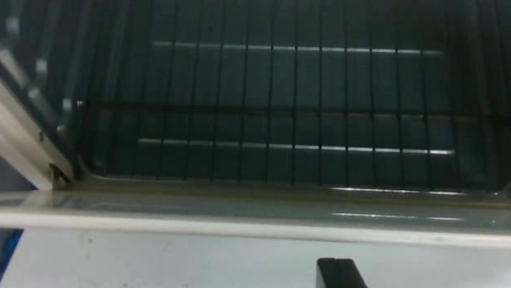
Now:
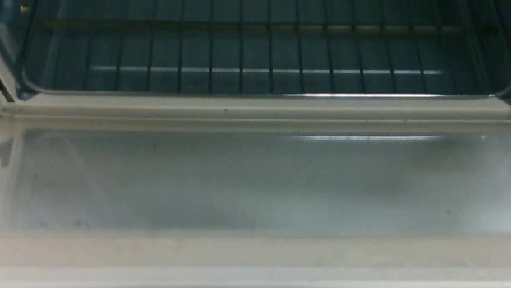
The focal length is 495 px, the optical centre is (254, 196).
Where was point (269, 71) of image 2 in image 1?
[290, 156]
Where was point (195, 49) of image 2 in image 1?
[226, 131]
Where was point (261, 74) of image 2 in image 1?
[284, 159]
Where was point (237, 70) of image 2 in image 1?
[263, 153]
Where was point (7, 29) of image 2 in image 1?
[67, 128]
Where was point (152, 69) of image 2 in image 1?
[188, 149]
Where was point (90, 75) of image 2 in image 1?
[135, 152]
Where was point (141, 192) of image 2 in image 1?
[173, 261]
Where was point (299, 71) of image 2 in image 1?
[318, 157]
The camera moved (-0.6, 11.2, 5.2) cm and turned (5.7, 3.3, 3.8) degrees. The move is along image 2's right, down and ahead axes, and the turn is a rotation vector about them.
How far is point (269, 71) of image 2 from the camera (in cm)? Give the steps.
Match in image 1: (290, 156)
Lens distortion: small
Corrected for the turn = (290, 156) rotated by (-5.7, -3.3, -3.8) degrees = (260, 204)
Shift in y = 204 − 71 = 133 px
Pixels from centre = 204 − 196 = 8 px
Depth = (focal length × move down − pixels from centre × move ahead) ÷ shift = (495 × 11.2 − 8 × 5.2) ÷ 133 = (5544 − 41.6) ÷ 133 = 5502.4 ÷ 133 = 41.4 cm
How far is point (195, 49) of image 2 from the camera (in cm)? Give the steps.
Match in image 1: (226, 131)
Lens distortion: small
Corrected for the turn = (226, 131) rotated by (-5.7, -3.3, -3.8) degrees = (195, 183)
Shift in y = 183 − 49 = 134 px
Pixels from centre = 183 − 196 = -13 px
Depth = (focal length × move down − pixels from centre × move ahead) ÷ shift = (495 × 11.2 − (-13) × 5.2) ÷ 134 = (5544 − (-67.6)) ÷ 134 = 5611.6 ÷ 134 = 41.9 cm
